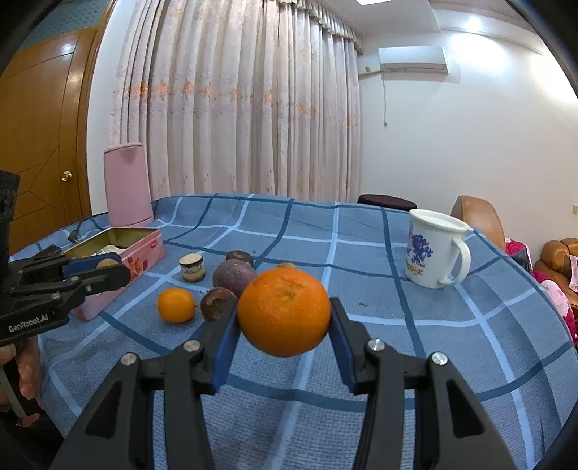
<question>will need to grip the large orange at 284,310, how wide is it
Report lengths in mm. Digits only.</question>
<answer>43</answer>
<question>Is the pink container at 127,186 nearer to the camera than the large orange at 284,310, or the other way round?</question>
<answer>large orange</answer>
